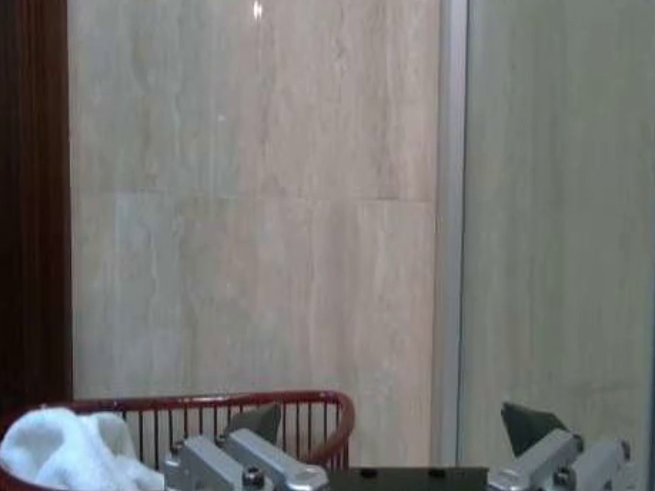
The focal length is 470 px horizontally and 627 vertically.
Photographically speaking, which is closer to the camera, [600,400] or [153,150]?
[600,400]

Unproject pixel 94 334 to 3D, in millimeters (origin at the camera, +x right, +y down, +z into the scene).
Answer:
(-314, 92, 654)

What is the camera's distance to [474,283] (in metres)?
0.61

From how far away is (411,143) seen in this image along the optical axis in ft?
2.21

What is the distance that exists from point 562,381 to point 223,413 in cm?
42.4

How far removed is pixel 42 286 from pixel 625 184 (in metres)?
0.67

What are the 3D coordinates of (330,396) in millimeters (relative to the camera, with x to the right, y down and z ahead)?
(5, 154, 630)

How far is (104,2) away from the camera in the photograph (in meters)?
0.64

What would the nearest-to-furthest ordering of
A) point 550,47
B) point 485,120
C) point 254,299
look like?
1. point 550,47
2. point 485,120
3. point 254,299

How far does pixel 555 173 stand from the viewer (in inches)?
16.86

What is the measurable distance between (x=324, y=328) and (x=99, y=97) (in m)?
0.38

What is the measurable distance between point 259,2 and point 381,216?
281 millimetres

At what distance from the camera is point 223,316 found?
66.3 cm

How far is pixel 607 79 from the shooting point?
35.8 cm

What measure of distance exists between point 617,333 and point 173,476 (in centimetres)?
32.9

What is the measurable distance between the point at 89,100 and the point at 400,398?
53.0 centimetres

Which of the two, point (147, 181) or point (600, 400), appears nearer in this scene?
point (600, 400)

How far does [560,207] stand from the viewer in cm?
41.9

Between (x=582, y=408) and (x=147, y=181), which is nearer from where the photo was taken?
(x=582, y=408)

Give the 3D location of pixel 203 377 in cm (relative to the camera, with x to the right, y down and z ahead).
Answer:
(-17.3, 14.0, 66.3)

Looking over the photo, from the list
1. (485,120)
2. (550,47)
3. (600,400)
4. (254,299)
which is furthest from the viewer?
(254,299)

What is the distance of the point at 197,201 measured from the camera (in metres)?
0.66

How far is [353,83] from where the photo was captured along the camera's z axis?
66.8cm
